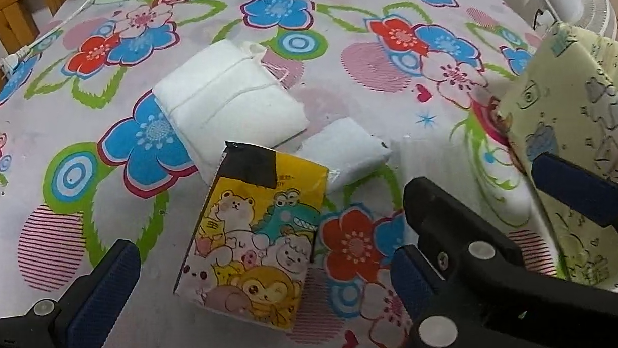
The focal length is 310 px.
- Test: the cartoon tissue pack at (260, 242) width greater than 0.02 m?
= yes
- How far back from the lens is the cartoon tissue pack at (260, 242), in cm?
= 12.0
